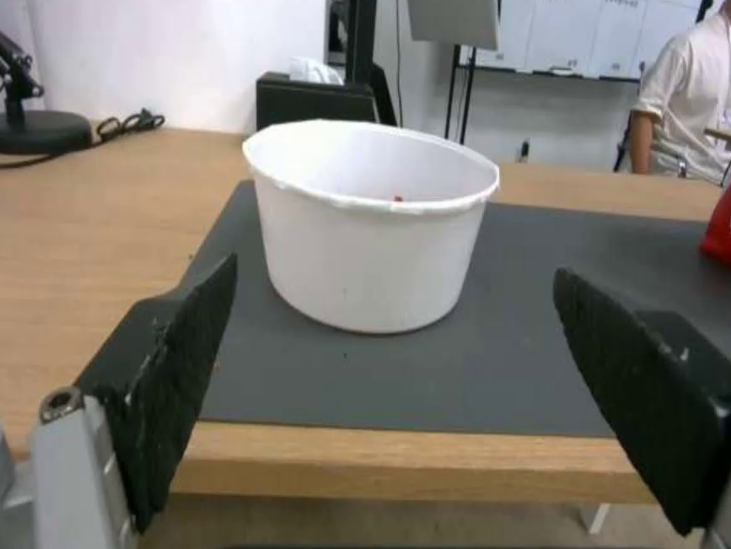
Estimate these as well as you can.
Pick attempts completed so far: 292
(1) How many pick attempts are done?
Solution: 292 pick attempts
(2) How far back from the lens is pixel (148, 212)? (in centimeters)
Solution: 49.9
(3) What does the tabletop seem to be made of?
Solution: Light-coloured wood or wood laminate
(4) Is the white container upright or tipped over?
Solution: The white container is standing upright.
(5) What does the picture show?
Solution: A white round container sits on a dark grey mat on a wooden table between two black gripper fingers, with a person partly visible in the background.
